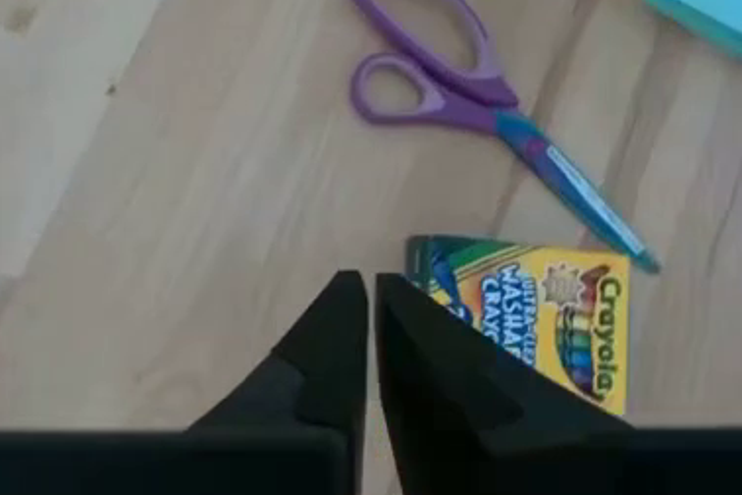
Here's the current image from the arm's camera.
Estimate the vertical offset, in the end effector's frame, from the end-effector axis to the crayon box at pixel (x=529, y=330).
3.8 in down.
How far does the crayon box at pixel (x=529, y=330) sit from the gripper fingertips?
7.5 in.
